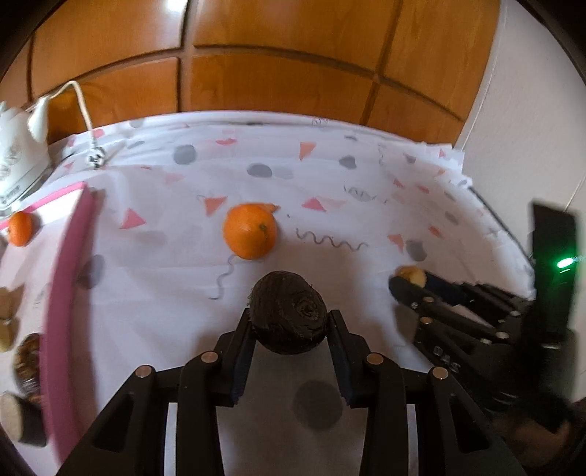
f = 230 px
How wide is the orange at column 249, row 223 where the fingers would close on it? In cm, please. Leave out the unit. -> 3.9
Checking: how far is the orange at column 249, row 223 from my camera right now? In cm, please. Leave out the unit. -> 15.1
